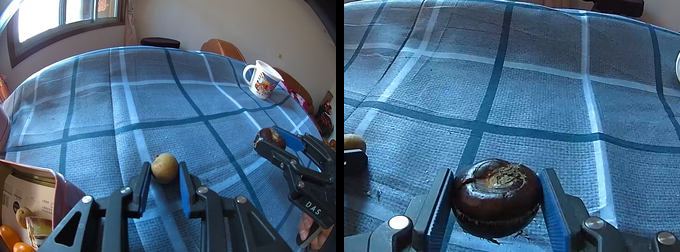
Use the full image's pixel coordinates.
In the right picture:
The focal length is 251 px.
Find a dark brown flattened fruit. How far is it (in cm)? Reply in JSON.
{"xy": [497, 196], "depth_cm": 9.9}
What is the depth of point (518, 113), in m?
0.230
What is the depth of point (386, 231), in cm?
7.0
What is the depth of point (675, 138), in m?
0.203
